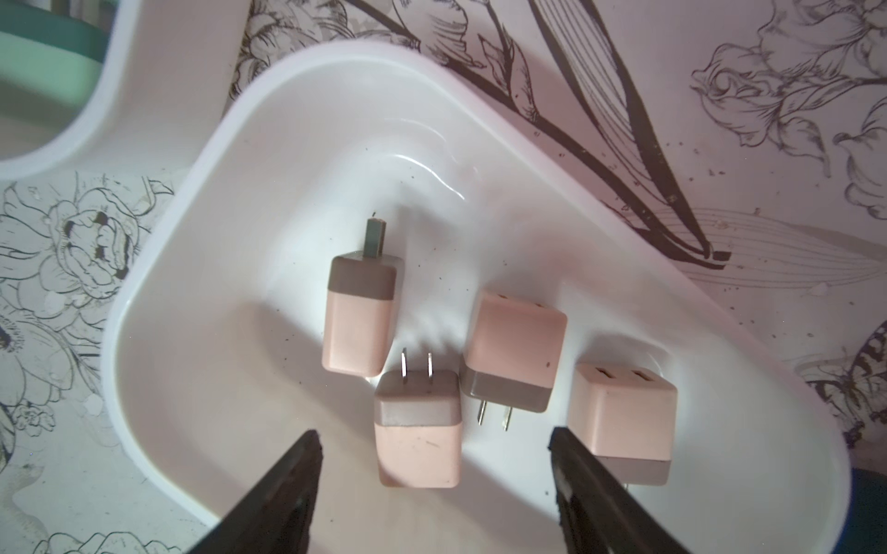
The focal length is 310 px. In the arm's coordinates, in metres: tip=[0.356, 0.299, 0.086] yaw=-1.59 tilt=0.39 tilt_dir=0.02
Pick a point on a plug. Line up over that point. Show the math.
Plug: pixel (417, 402)
Going straight down, the gripper lands at: (441, 363)
Gap right in the image ≈ -0.011 m
Gap up in the image ≈ -0.009 m
Image right, in the arm's axes = (cos(yaw), sin(yaw)) = (cos(-1.59), sin(-1.59)) = (-0.019, -1.000)
Image up, in the arm's axes = (-sin(yaw), cos(yaw)) = (1.000, -0.019)
Move = gap right * image right + gap up * image up = -0.011 * (-0.019, -1.000) + (-0.009) * (1.000, -0.019) = (-0.009, 0.011) m
Goal = tip + move = (0.356, 0.299) + (-0.009, 0.011) = (0.347, 0.310) m
Length of the move = sqrt((-0.009)^2 + 0.011^2) = 0.014 m
Already lined up (within 0.02 m)? 0.014 < 0.02, so yes
